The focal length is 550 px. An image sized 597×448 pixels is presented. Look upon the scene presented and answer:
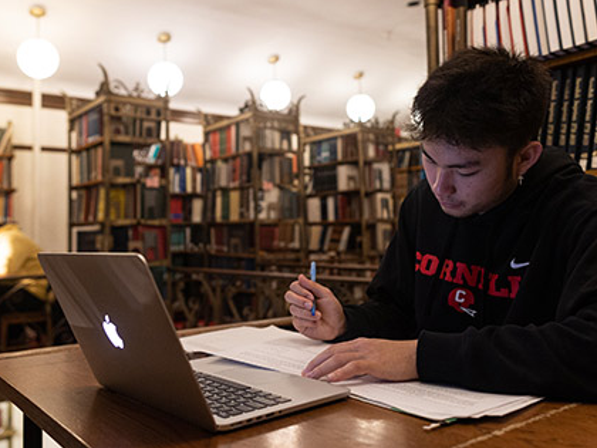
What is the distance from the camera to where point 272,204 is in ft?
19.2

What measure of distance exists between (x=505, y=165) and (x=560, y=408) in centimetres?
40

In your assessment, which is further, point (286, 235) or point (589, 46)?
point (286, 235)

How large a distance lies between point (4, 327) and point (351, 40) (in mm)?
5016

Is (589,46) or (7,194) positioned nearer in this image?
(589,46)

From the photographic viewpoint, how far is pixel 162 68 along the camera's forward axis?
5.29m

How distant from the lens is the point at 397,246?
3.98 feet

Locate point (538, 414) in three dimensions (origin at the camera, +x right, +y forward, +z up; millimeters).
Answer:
(266, 638, -211)

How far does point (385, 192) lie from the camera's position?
633cm

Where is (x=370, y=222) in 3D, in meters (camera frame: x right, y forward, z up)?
(0.79, 6.18, 0.02)

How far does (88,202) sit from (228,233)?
154 centimetres

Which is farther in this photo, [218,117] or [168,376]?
[218,117]

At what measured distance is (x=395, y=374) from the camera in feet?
2.47

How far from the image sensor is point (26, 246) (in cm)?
445

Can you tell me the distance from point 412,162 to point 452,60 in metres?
5.74

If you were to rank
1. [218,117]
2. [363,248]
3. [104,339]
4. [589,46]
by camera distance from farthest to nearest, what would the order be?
[218,117] > [363,248] > [589,46] > [104,339]

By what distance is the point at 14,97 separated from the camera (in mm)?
6501

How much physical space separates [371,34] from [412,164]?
5.52ft

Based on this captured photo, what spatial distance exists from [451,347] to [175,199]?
6.41 m

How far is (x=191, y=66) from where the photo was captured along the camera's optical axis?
675 centimetres

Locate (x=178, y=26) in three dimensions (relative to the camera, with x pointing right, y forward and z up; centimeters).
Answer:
(-134, 604, 221)

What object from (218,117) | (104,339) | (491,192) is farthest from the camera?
(218,117)

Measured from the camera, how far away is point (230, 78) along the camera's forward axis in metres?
7.17
